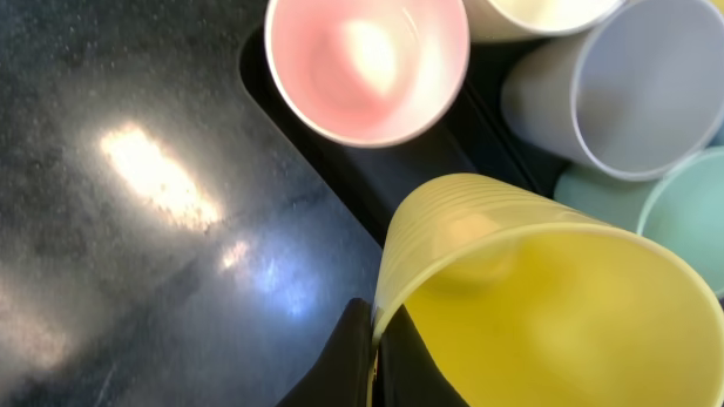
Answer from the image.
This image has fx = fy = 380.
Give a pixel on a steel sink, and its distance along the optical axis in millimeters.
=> no steel sink in view
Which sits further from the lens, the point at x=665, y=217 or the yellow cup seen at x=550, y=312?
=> the point at x=665, y=217
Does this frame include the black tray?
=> yes
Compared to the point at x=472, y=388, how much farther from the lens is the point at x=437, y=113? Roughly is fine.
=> 33 millimeters
